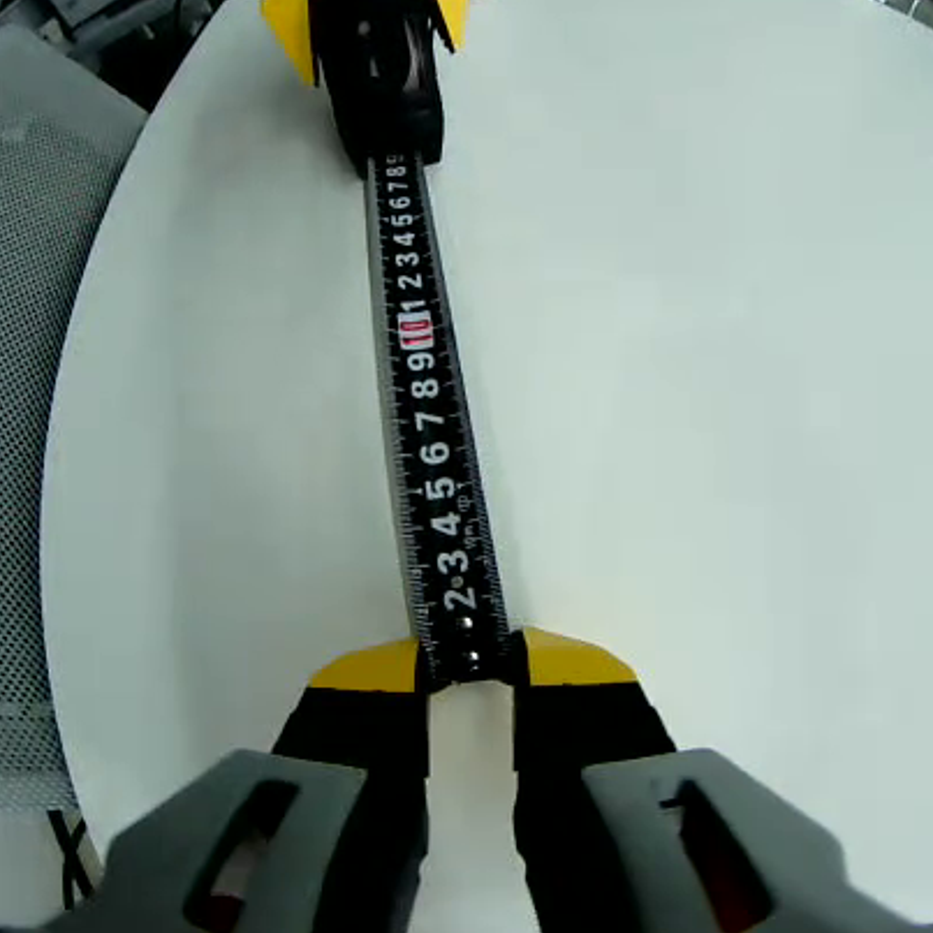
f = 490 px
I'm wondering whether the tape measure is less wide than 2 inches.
yes
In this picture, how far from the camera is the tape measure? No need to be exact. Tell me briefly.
The camera is 5 inches from the tape measure.
